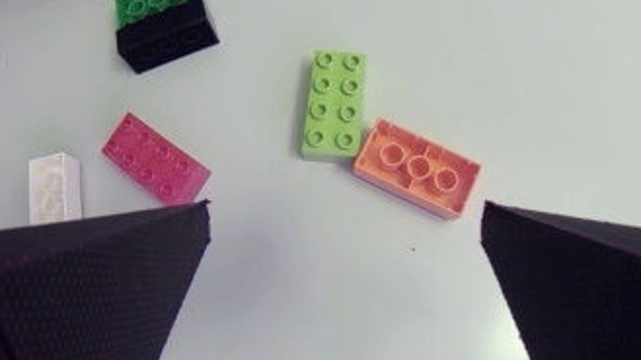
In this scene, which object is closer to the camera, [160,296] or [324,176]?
[160,296]

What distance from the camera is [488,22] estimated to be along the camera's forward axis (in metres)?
0.27

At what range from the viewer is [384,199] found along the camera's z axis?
25.0cm

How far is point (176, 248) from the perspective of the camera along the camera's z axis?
100mm

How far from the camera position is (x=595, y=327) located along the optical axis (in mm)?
63

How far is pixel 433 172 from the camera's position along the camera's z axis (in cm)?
23.8

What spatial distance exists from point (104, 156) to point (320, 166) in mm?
144

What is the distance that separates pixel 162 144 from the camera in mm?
246

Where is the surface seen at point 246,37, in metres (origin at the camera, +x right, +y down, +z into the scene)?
(-0.050, -0.092, 0.280)

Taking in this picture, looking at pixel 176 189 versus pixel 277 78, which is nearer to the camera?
pixel 176 189

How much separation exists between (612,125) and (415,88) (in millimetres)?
138

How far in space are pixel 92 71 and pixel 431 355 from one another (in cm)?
28.9

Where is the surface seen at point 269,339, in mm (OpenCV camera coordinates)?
(-29, 91, 238)

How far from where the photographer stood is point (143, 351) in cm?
8.4

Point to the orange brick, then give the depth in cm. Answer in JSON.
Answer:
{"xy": [415, 168], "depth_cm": 24.1}

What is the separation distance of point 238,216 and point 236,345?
0.07 m

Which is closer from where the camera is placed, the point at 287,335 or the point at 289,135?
the point at 287,335

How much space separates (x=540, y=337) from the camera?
0.08 metres
